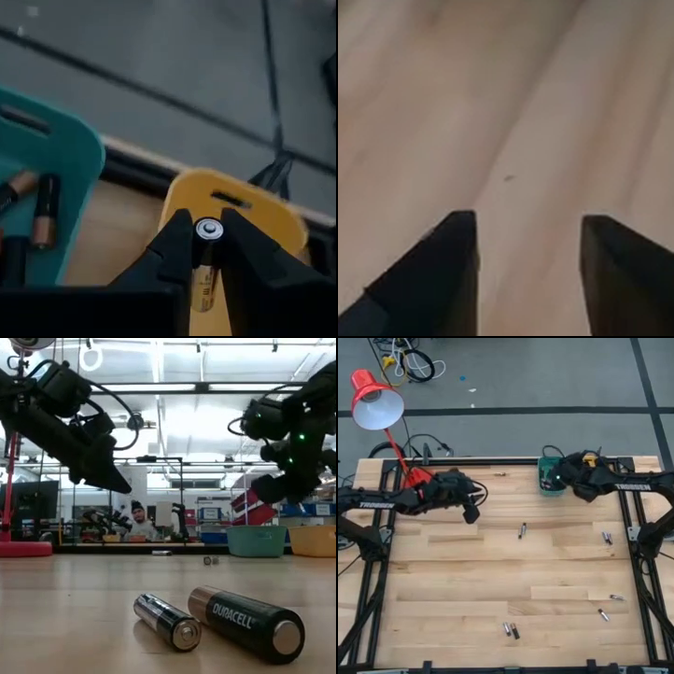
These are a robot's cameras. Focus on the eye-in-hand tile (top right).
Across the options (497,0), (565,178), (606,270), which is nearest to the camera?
(606,270)

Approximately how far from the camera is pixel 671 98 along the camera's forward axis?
11.15 inches

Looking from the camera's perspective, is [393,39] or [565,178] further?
[393,39]

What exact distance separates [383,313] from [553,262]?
174mm

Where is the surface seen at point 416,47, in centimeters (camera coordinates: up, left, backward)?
(5.9, 4.4, -30.9)

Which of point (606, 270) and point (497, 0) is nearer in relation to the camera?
point (606, 270)

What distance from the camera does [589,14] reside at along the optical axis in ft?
1.039

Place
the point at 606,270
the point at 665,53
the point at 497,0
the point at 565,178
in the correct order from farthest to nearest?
1. the point at 497,0
2. the point at 665,53
3. the point at 565,178
4. the point at 606,270

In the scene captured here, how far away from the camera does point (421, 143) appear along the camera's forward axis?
275 millimetres

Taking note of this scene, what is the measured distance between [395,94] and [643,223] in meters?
0.125

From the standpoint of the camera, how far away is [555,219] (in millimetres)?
250

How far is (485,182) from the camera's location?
261mm

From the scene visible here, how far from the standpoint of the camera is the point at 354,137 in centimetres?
27.7

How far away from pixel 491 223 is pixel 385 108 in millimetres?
78

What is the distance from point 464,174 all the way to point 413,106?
46 mm

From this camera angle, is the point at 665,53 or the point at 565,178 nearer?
the point at 565,178

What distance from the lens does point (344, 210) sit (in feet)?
0.839

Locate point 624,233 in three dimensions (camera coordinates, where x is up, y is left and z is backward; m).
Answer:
(-0.010, -0.018, -0.098)

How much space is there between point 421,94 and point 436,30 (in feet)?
0.141

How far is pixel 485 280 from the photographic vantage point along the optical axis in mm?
237

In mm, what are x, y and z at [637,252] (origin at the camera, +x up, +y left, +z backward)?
(-12, -18, -89)

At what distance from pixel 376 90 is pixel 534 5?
9.4 centimetres

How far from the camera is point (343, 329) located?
0.216ft
